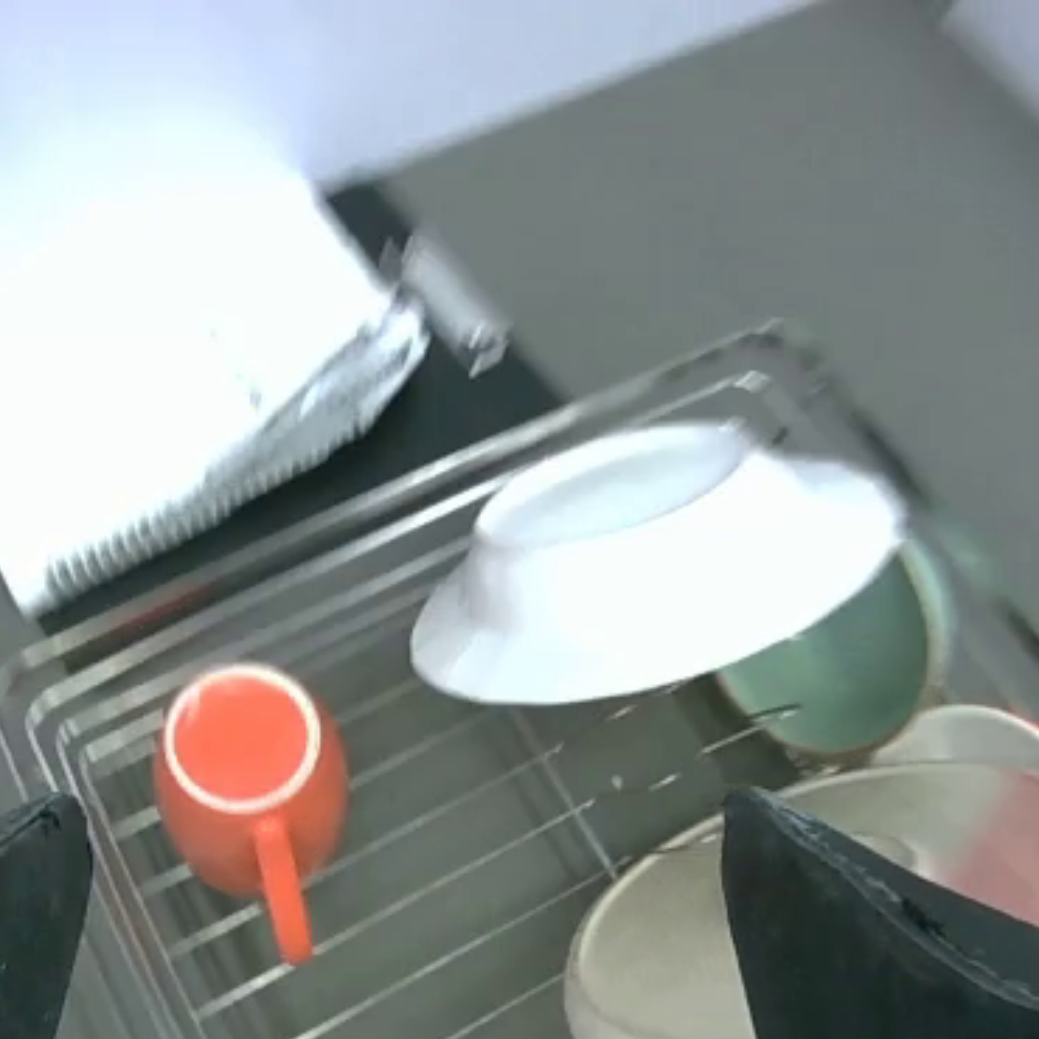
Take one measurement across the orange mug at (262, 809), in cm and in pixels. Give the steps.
Physical span ≈ 7.8 cm
Edges: (155, 783), (340, 829)
Span in pixels = sqrt((340 - 155)^2 + (829 - 783)^2) = 191 px
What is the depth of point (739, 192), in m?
0.68
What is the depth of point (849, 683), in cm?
48.5
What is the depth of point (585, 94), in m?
0.71
